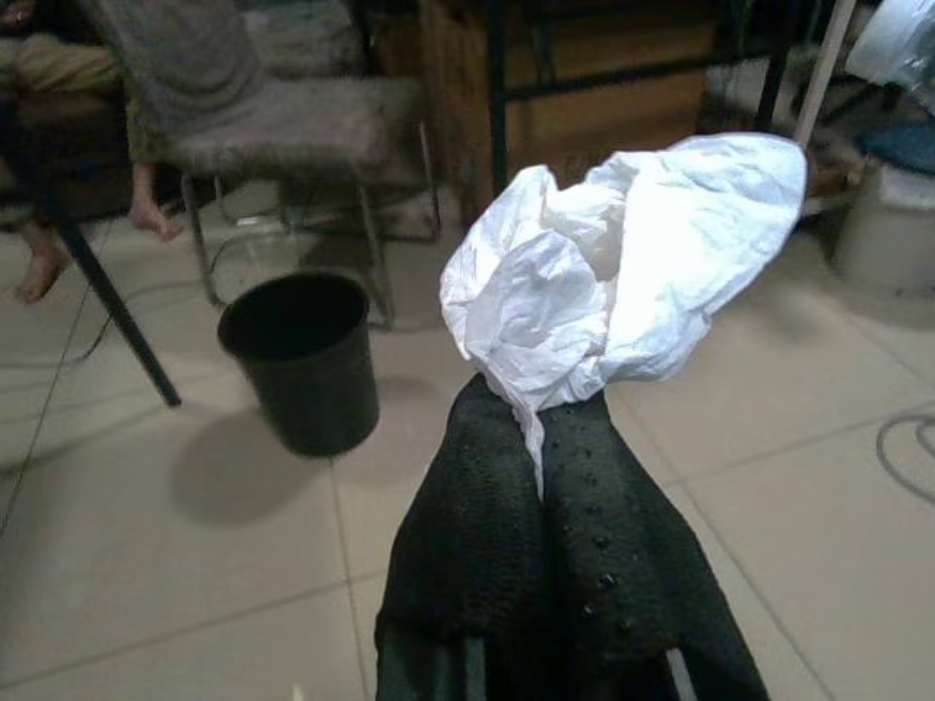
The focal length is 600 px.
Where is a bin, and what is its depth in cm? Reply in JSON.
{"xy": [300, 359], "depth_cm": 87.6}
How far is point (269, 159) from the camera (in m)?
1.08
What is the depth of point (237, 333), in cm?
100.1
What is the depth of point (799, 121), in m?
1.21
